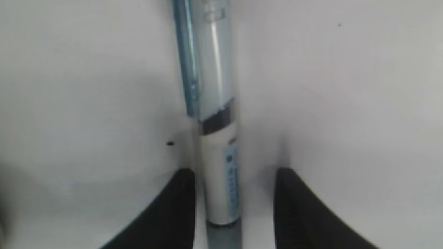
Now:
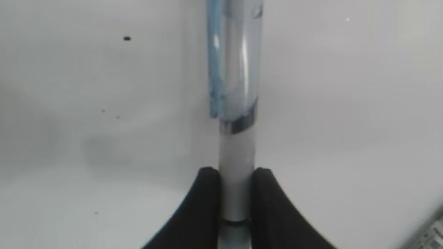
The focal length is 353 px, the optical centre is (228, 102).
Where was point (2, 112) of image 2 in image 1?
[42, 214]
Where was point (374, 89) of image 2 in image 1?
[426, 195]
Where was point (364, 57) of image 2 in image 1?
[416, 162]
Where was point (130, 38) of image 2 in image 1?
[173, 144]
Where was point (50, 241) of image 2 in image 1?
out of view
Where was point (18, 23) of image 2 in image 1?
[66, 130]
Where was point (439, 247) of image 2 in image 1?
out of view
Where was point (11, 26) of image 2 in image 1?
[59, 133]
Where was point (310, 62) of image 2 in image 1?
[358, 168]
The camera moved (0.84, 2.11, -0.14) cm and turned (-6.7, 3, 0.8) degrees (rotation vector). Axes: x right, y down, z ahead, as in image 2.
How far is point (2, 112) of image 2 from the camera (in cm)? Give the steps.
In image 1: (42, 214)
Lens distortion: small
Corrected for the turn = (42, 214) rotated by (6.7, -3, -0.8) degrees = (25, 175)
Disparity in y = 175 - 112 = 63 px
Pixels from centre = 175 - 102 = 73 px
Depth = (focal length * move down - pixels from centre * move ahead) / disparity = (353 * 2.11 - 73 * (-0.14)) / 63 = (744.83 - (-10.22)) / 63 = 755.05 / 63 = 12.0 cm
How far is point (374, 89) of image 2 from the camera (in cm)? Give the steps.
In image 1: (426, 195)
Lens distortion: small
Corrected for the turn = (426, 195) rotated by (6.7, -3, -0.8) degrees = (399, 148)
Disparity in y = 148 - 89 = 59 px
Pixels from centre = 148 - 102 = 46 px
Depth = (focal length * move down - pixels from centre * move ahead) / disparity = (353 * 2.11 - 46 * (-0.14)) / 59 = (744.83 - (-6.44)) / 59 = 751.27 / 59 = 12.7 cm
